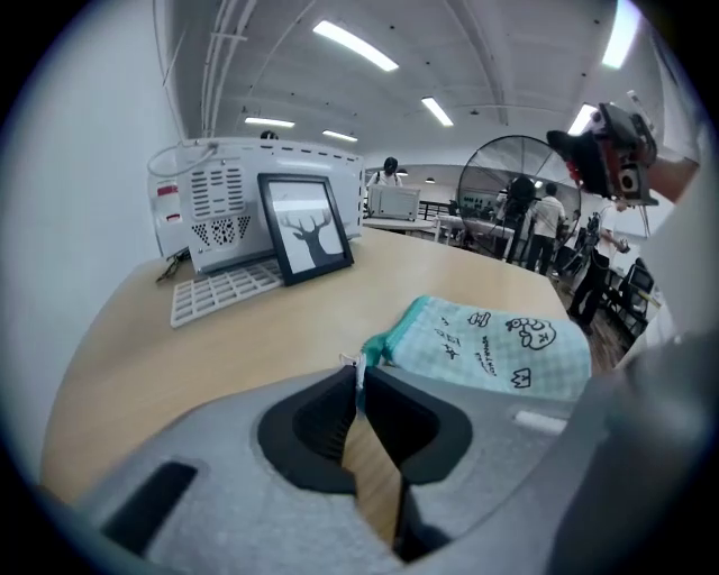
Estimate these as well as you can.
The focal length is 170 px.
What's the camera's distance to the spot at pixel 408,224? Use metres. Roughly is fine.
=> 1.21m
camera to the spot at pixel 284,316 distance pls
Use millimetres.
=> 209mm
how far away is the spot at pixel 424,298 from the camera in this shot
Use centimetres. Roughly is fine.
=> 23cm
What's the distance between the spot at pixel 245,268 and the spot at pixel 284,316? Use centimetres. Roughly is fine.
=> 19cm
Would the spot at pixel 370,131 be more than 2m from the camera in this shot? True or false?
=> true
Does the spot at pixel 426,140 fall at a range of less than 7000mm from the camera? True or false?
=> true
